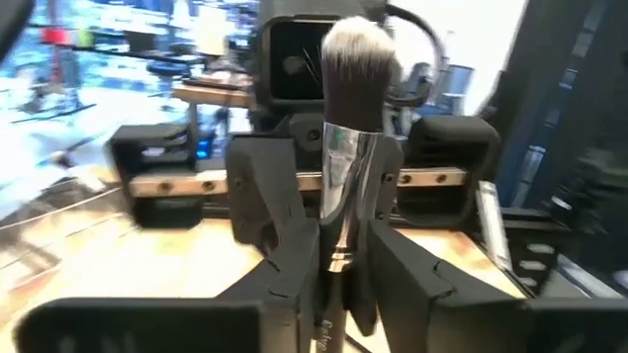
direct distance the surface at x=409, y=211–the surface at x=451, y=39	4.03 m
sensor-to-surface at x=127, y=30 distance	3.56 m
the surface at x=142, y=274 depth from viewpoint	0.40 m
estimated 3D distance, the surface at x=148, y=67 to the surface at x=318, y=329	4.17 m
